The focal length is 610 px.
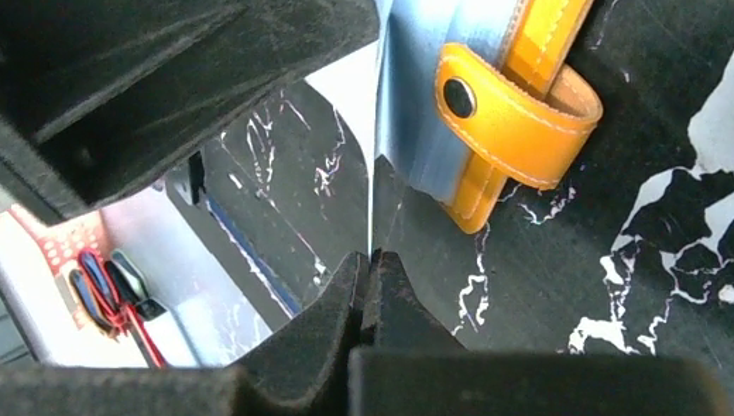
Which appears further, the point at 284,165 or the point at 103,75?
the point at 284,165

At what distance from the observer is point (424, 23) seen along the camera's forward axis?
0.474 feet

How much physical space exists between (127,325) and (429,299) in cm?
59.2

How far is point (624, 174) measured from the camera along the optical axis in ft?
0.437

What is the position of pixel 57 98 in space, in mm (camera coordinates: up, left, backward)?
(21, 59, -120)

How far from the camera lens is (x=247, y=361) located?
8.3 centimetres

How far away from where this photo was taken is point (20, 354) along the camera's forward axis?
2298 mm

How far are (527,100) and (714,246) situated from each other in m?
0.050

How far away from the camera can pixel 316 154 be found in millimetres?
246

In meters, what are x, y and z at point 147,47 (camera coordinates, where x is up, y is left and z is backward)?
(0.032, 0.043, -0.123)

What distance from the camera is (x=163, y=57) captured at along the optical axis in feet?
0.407

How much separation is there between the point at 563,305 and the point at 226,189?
237 millimetres

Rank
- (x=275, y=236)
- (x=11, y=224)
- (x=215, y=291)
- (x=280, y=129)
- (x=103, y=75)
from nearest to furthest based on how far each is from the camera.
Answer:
(x=103, y=75) < (x=280, y=129) < (x=275, y=236) < (x=215, y=291) < (x=11, y=224)

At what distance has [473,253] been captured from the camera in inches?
7.51

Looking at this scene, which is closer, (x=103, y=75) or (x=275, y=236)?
(x=103, y=75)

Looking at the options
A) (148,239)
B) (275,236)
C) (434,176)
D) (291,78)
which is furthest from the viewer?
(148,239)

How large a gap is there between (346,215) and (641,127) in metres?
0.141

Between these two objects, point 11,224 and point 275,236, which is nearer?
point 275,236

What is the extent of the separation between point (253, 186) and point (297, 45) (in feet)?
0.614

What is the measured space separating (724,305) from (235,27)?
12.0 cm

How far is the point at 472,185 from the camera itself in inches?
6.35

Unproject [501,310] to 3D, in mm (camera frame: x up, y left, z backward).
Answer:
(-32, -43, -192)

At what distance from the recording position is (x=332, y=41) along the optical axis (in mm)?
142
